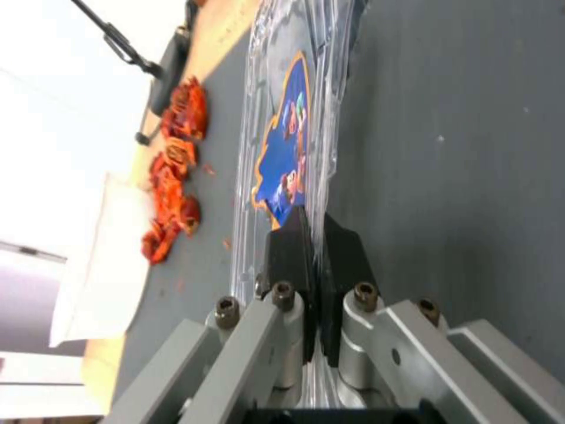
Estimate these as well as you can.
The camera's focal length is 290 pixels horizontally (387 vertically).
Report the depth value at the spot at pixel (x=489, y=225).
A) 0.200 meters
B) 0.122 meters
B
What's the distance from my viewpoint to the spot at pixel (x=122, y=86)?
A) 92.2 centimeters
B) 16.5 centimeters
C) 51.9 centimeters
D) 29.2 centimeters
A
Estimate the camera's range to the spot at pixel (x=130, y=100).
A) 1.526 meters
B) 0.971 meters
B
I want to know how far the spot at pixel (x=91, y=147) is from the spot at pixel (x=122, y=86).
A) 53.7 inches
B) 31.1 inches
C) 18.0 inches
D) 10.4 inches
D
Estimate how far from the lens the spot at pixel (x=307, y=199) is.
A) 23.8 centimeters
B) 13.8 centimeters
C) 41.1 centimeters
B
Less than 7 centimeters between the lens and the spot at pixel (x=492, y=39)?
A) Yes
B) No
B
